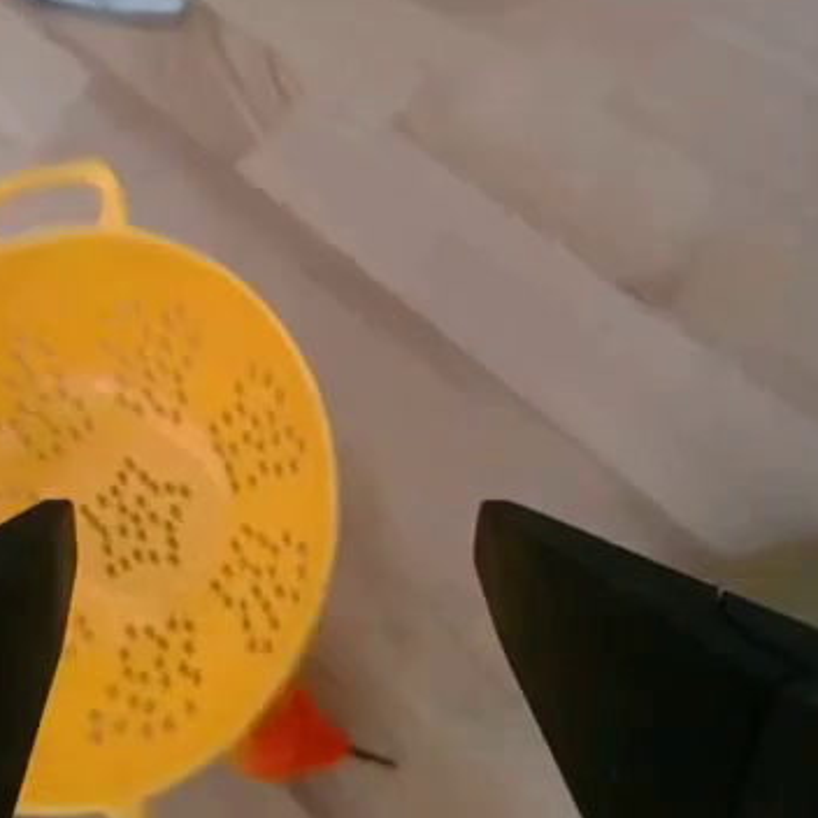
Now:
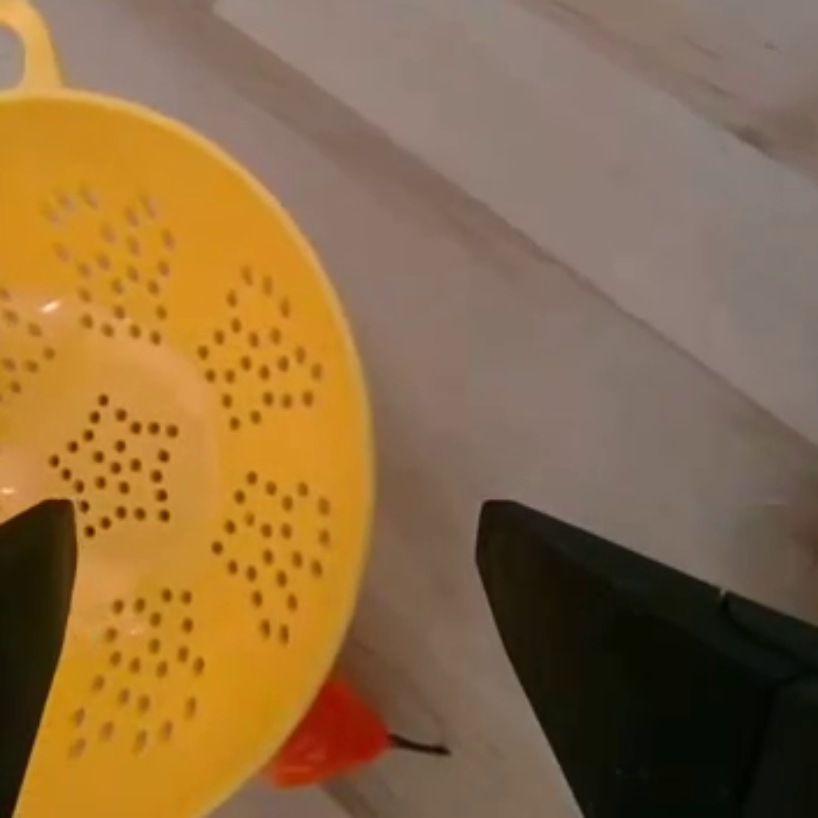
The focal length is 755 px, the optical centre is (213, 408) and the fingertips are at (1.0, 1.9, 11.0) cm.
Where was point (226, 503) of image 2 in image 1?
[225, 549]
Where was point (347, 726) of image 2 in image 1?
[312, 734]
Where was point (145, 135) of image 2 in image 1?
[185, 266]
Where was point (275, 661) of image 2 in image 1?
[258, 668]
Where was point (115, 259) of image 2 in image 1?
[150, 353]
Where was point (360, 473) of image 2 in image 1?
[329, 522]
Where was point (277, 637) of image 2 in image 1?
[262, 651]
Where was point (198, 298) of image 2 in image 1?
[212, 386]
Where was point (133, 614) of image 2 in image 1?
[143, 637]
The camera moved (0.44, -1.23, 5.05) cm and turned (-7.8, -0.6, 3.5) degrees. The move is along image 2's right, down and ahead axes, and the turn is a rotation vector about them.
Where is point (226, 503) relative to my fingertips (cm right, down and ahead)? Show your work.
In image 1: (225, 549)
Lens distortion: small
With the camera's turn undone = (225, 549) rotated by (7.8, 0.6, -3.5) degrees = (238, 444)
Shift in y = 444 - 503 = -59 px
Pixels from centre = 444 - 408 = 36 px
Depth = (focal length * move down - pixels from centre * move ahead) / shift = (755 * (-1.23) - 36 * 5.05) / (-59) = (-928.65 - 181.8) / (-59) = -1110.45 / (-59) = 18.8 cm
Right of the camera = (x - centre x) * depth / focal length = (226 - 213) * 18.8 / 755 = 0.3 cm
Down from the camera = (y - centre y) * depth / focal length = (503 - 408) * 18.8 / 755 = 2.4 cm
Offset = (right, down, depth) - fingertips = (0.3, 2.4, 18.8) - (1.0, 1.9, 11.0) = (-0.7, 0.5, 7.8) cm
If I closed now, would that point be between the fingertips? no
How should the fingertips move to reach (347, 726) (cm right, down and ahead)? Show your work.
In image 1: (312, 734)
Lens distortion: small
With the camera's turn undone = (312, 734) rotated by (7.8, 0.6, -3.5) degrees = (331, 612)
Shift in y = 612 - 726 = -114 px
Pixels from centre = 612 - 408 = 204 px
Depth = (focal length * move down - pixels from centre * move ahead) / shift = (755 * (-1.23) - 204 * 5.05) / (-114) = (-928.65 - 1030.2) / (-114) = -1958.85 / (-114) = 17.2 cm
Right of the camera = (x - centre x) * depth / focal length = (347 - 213) * 17.2 / 755 = 3.1 cm
Down from the camera = (y - centre y) * depth / focal length = (726 - 408) * 17.2 / 755 = 7.2 cm
Offset = (right, down, depth) - fingertips = (3.1, 7.2, 17.2) - (1.0, 1.9, 11.0) = (2.1, 5.3, 6.2) cm
If I closed now, would that point be between the fingertips? no
